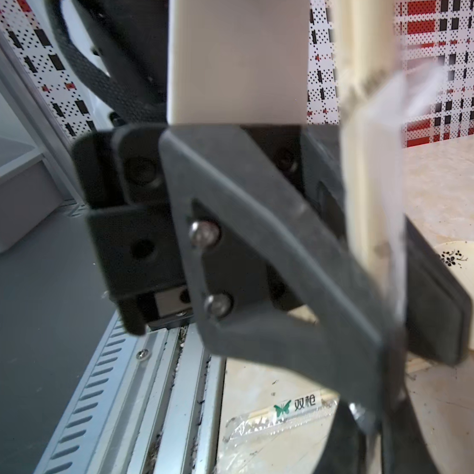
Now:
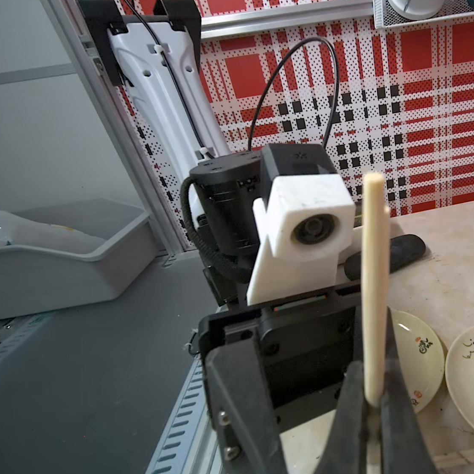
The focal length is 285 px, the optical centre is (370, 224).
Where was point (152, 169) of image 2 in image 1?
[40, 92]
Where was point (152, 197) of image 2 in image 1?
[46, 130]
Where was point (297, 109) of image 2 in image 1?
hidden
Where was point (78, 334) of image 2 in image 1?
out of view
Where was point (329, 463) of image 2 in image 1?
on the gripper
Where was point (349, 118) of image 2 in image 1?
hidden
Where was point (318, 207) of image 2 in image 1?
moved
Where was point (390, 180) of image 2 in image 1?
hidden
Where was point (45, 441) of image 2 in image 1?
out of view
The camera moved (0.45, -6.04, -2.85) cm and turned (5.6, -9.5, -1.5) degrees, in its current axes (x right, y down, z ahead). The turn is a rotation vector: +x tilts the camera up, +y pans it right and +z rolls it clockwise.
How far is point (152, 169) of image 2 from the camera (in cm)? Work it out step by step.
In image 1: (40, 92)
Lens distortion: small, but non-square pixels can throw off triangulation
Estimated depth ≈ 63.1 cm
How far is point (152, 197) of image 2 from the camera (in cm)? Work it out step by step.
In image 1: (46, 130)
Lens distortion: small, but non-square pixels can throw off triangulation
Estimated depth ≈ 63.9 cm
